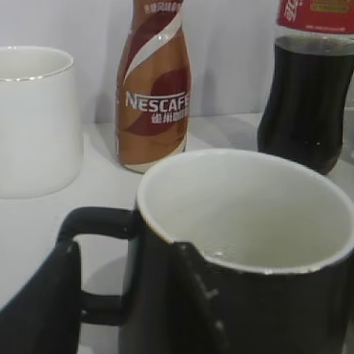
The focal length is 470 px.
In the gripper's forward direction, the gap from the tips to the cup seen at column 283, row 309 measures 14 mm.
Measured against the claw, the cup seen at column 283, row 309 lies right.
